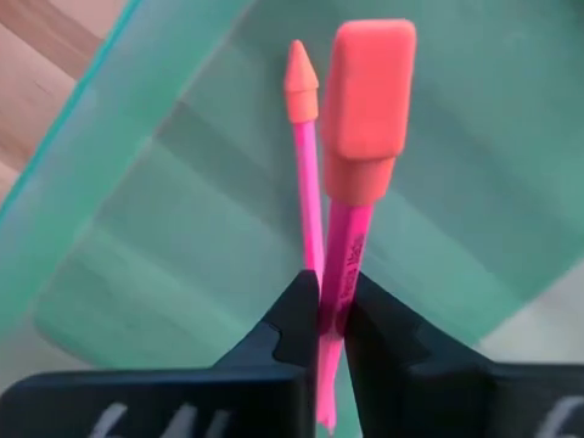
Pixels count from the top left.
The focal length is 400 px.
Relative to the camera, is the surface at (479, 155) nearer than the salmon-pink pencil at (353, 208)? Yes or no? No
